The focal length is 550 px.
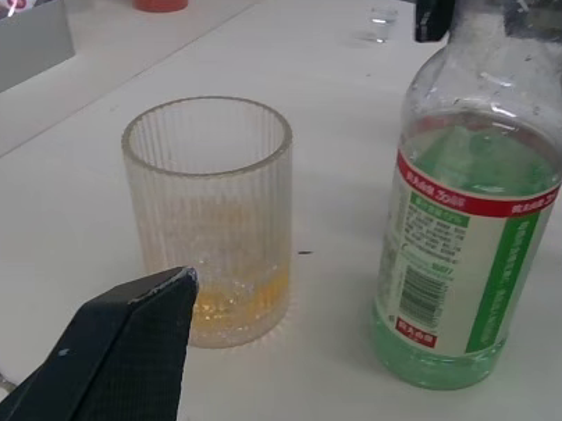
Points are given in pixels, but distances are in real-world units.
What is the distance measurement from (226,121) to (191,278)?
0.547 ft

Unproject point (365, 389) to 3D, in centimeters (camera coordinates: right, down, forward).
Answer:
(3.7, 7.9, 23.8)

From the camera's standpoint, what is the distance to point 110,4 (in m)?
0.664

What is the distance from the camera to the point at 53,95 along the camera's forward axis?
474 millimetres

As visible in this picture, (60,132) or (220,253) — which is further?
(60,132)

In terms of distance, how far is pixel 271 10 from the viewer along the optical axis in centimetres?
66.5

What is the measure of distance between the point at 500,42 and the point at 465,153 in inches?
1.47

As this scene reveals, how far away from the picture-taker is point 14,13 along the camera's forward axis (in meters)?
0.474

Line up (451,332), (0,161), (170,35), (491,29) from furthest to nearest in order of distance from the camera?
(170,35) → (0,161) → (451,332) → (491,29)

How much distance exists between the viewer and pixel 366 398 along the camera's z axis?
0.233 metres

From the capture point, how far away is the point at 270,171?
0.697ft

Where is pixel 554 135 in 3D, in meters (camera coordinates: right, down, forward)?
(0.092, -0.025, 0.178)

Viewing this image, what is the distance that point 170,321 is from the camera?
0.285ft

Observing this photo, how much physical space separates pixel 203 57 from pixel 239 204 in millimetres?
363

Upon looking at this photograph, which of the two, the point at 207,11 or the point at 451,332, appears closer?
the point at 451,332

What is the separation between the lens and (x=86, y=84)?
493 mm

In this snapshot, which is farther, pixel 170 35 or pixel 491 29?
pixel 170 35

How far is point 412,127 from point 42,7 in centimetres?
41.5

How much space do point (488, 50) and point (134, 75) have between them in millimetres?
395

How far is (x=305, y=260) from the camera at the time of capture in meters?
0.309

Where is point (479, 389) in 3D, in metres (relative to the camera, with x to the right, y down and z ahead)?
(0.087, 0.079, 0.234)

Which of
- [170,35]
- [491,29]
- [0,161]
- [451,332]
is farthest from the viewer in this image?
[170,35]

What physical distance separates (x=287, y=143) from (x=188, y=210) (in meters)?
0.047
